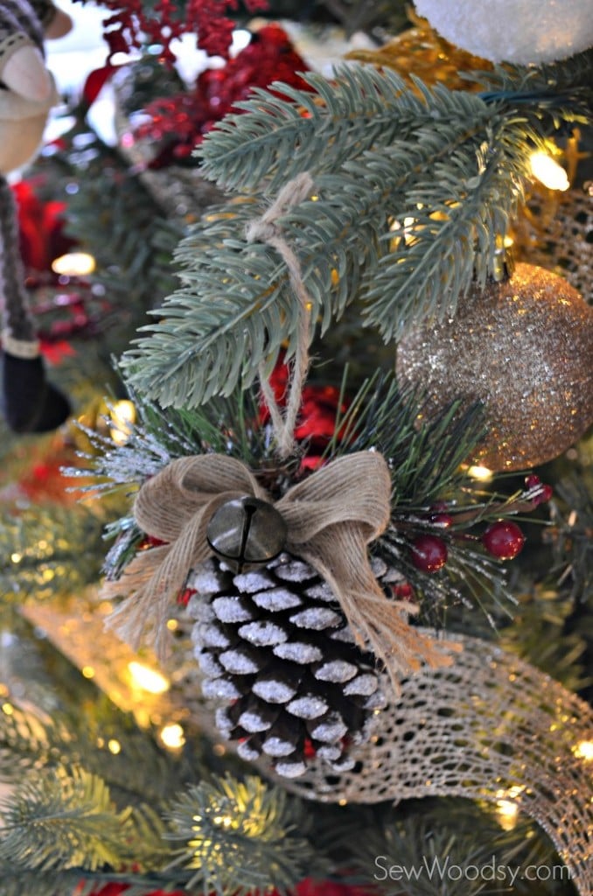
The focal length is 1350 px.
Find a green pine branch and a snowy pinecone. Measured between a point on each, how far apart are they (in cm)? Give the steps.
Green pine branch: at (334, 227), depth ≈ 42.1 cm
Snowy pinecone: at (282, 663), depth ≈ 42.6 cm
Difference across the image ≈ 13.7 cm
Depth difference = 42.6 - 42.1 = 0.5 cm
Straight-line distance = √(difference across the image² + depth difference²) = √(13.7² + 0.5²) = 13.7 cm
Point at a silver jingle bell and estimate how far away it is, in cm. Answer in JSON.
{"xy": [247, 533], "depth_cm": 41.4}
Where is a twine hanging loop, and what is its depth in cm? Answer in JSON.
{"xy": [304, 305], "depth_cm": 41.2}
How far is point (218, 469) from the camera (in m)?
0.437
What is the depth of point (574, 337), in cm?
45.3
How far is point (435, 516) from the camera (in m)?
0.445
